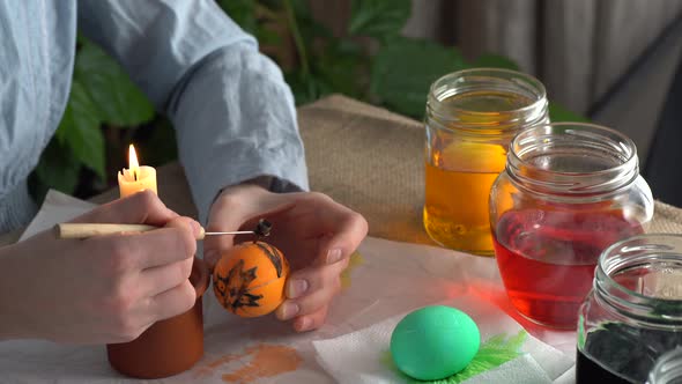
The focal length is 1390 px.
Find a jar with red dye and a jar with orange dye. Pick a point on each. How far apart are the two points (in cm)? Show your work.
Jar with red dye: at (564, 213), depth ≈ 90.0 cm
Jar with orange dye: at (472, 149), depth ≈ 100.5 cm
Difference in the image plane ≈ 6.7 cm
Depth difference = 100.5 - 90.0 = 10.5 cm
Total distance = √(difference in the image plane² + depth difference²) = √(6.7² + 10.5²) = 12.5 cm
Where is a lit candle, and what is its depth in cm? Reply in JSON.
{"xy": [135, 176], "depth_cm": 83.4}
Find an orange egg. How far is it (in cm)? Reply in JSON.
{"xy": [251, 279], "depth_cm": 86.2}
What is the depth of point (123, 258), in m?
0.797
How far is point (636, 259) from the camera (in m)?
0.818
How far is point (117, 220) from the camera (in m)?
0.820
